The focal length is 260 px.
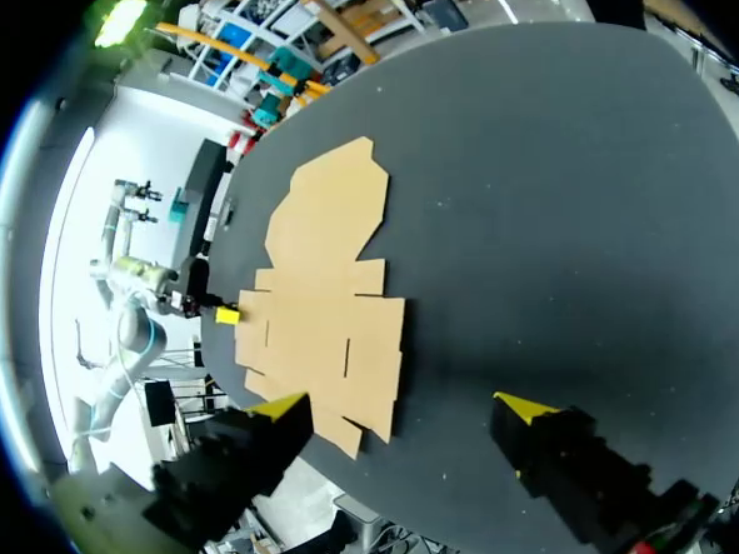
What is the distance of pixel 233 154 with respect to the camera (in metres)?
3.088

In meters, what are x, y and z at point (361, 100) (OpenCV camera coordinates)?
(-0.021, -0.299, 0.372)

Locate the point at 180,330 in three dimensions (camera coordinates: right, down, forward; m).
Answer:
(-2.234, 0.562, 2.438)

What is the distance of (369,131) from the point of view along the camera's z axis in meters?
0.336

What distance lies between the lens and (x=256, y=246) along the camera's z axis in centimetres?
49.4

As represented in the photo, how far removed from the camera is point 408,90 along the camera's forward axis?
1.005ft

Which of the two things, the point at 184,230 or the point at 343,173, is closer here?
the point at 343,173

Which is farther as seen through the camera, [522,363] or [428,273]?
[428,273]

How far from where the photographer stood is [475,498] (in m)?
0.158

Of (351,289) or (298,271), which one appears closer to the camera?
(351,289)

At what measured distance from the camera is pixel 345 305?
29.6cm

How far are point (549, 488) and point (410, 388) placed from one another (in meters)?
0.190

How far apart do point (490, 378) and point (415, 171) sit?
0.720ft

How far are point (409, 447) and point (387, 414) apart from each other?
1.59 inches

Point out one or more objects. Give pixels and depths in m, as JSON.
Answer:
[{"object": "table", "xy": [580, 201], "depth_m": 0.154}, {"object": "box", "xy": [319, 290], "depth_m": 0.333}]

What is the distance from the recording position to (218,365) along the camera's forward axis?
58.0 cm

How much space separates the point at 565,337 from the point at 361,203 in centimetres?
25.9

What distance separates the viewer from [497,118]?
214mm
